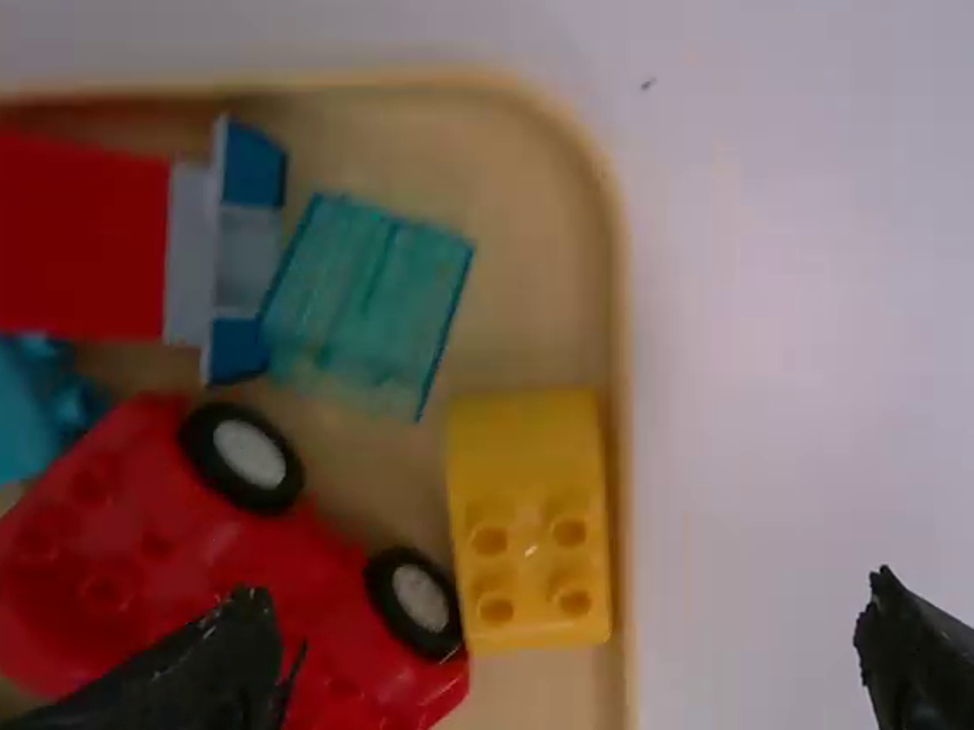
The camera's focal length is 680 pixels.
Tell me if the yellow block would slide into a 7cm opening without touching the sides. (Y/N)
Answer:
Y
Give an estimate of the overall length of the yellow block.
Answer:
5.7cm
